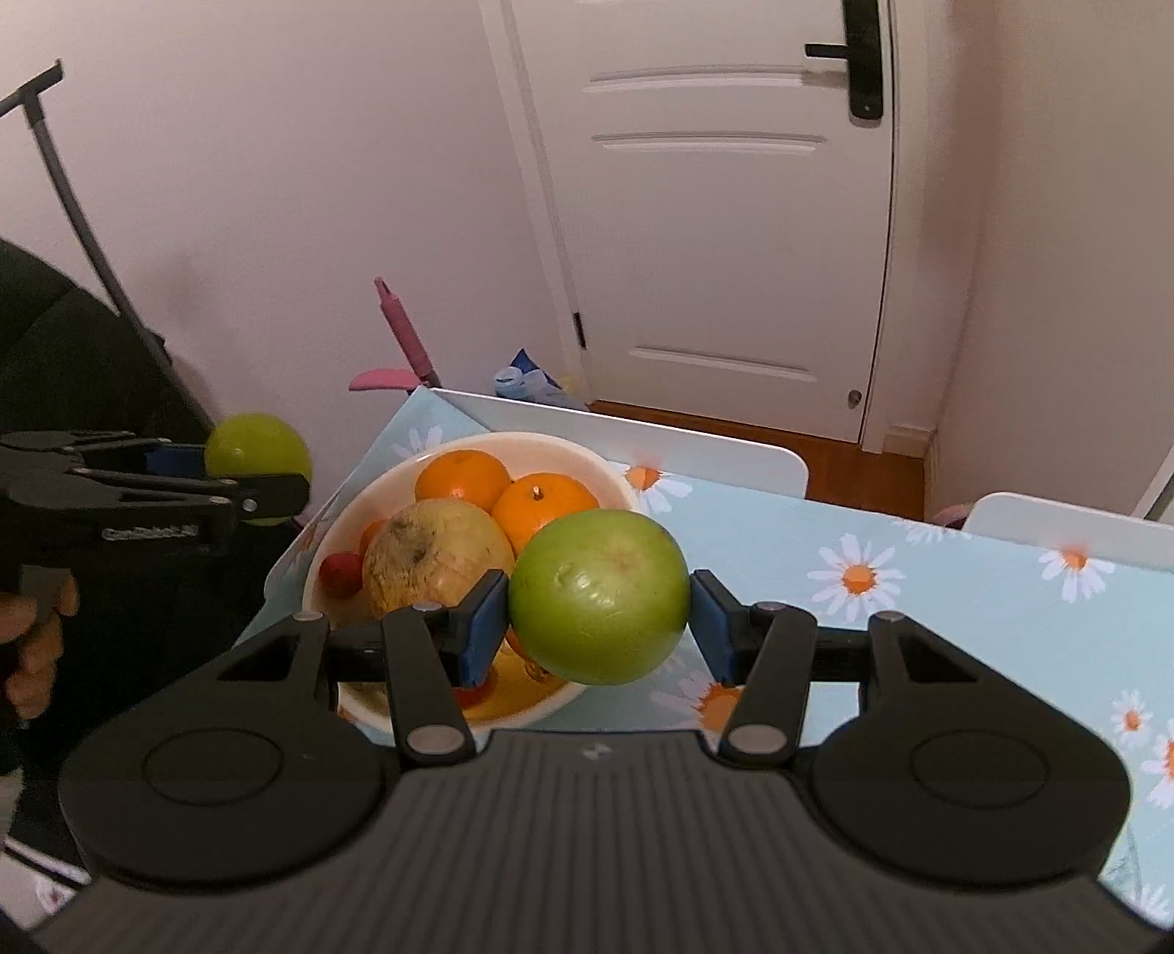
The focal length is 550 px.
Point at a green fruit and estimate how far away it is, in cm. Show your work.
Position in the image: (601, 581)
Endpoints: (508, 596), (689, 596)
Apparent span = 689 - 508 = 181 px
Actual span ~ 4.4 cm
Distance from the camera = focal length * actual span / apparent span = 550 * 4.4 / 181 = 13.4 cm
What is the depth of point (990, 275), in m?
0.748
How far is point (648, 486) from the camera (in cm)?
34.1
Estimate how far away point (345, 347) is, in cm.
84.6
